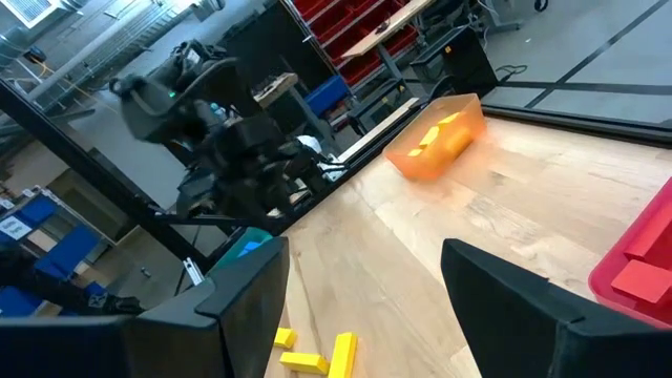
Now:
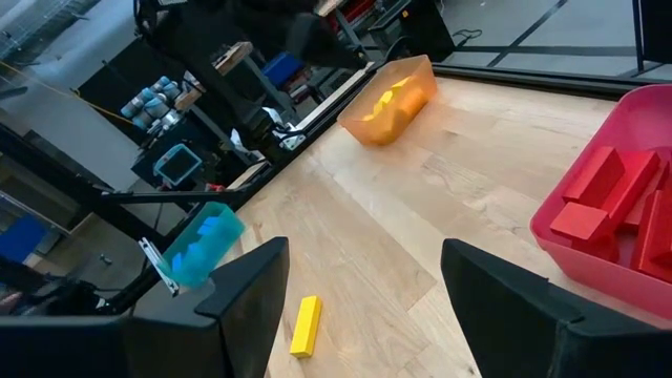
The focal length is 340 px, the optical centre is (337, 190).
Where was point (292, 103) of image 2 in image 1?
[331, 131]
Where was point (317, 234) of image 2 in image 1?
[357, 268]
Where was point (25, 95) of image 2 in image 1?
[93, 116]
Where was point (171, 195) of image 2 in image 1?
[216, 219]
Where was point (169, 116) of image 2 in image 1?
hidden
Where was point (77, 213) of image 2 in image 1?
[124, 226]
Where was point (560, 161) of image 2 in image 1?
[618, 211]
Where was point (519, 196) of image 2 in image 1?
[574, 247]
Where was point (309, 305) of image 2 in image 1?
[344, 340]
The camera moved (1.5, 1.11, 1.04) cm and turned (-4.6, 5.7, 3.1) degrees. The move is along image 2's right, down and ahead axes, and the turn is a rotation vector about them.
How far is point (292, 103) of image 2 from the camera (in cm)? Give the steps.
Match in image 1: (331, 131)
Lens distortion: small
Without the rotation = (331, 131) rotated by (4.6, -5.7, -3.1) degrees = (293, 103)
Disparity in x = 293 - 292 = 1 px, too small to triangulate
Depth by eye ≈ 344.3 cm
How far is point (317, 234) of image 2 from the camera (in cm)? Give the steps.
Match in image 1: (357, 268)
Lens distortion: small
Without the rotation = (357, 268) rotated by (4.6, -5.7, -3.1) degrees = (326, 239)
Disparity in x = 326 - 317 = 9 px, too small to triangulate
Depth by eye ≈ 57.5 cm
